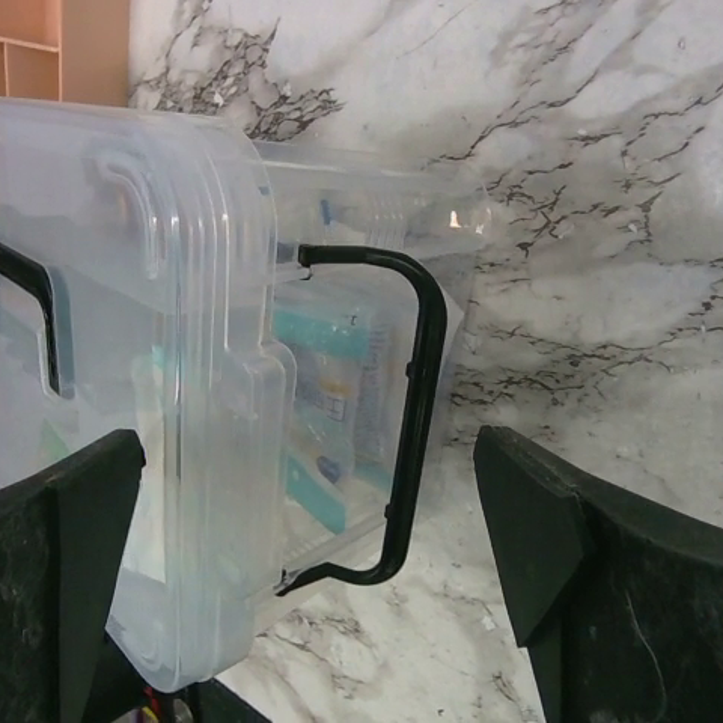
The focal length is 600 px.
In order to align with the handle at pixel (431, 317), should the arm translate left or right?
right

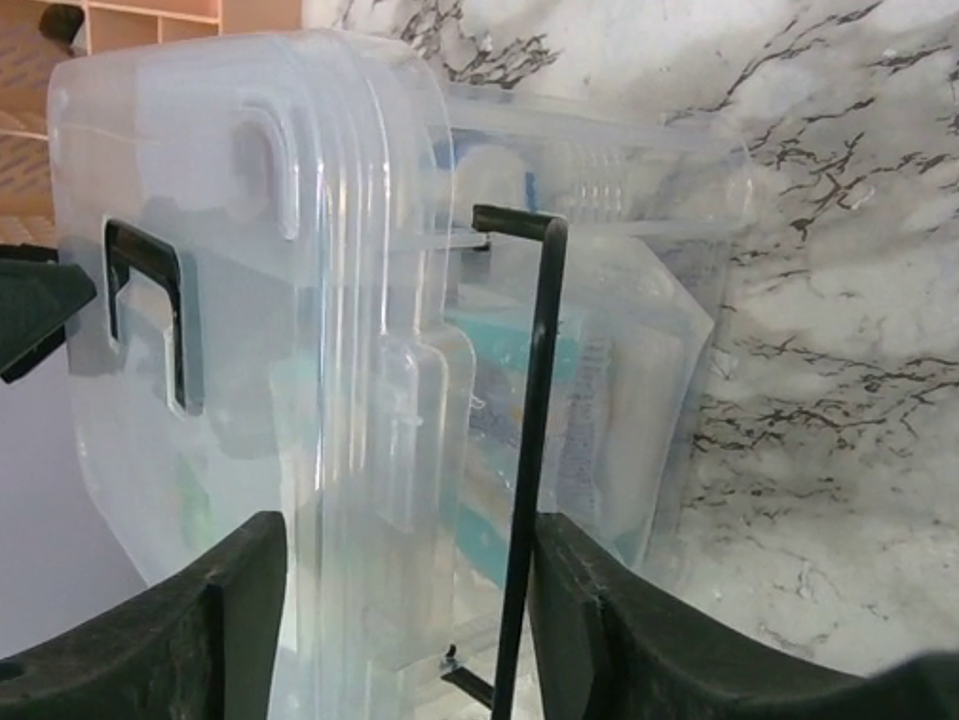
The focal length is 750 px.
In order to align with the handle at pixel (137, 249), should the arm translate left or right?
left

